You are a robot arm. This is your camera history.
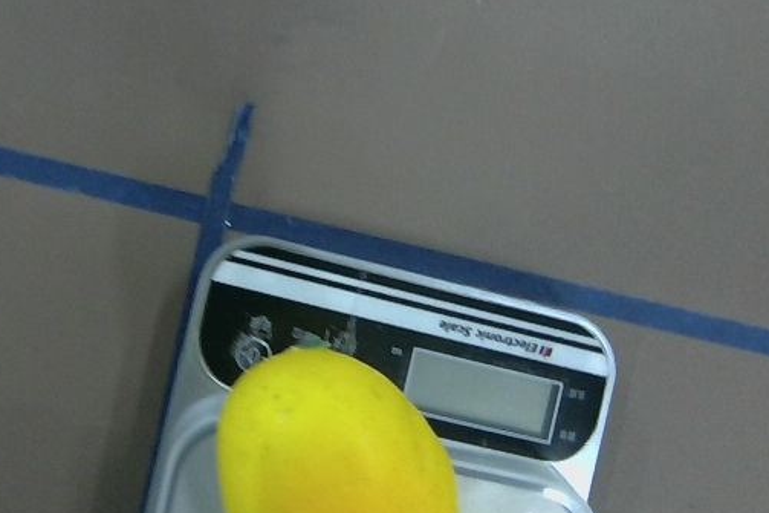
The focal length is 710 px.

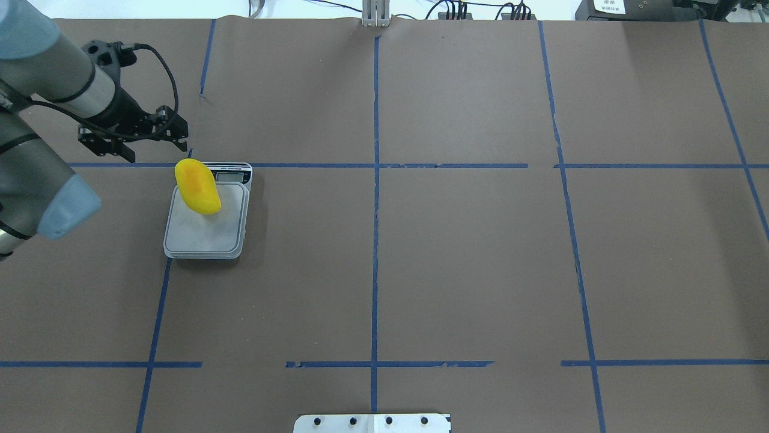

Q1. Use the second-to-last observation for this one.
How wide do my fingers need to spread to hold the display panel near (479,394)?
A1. 2.0 cm

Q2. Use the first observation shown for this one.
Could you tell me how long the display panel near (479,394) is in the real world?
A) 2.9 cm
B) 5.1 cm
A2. B

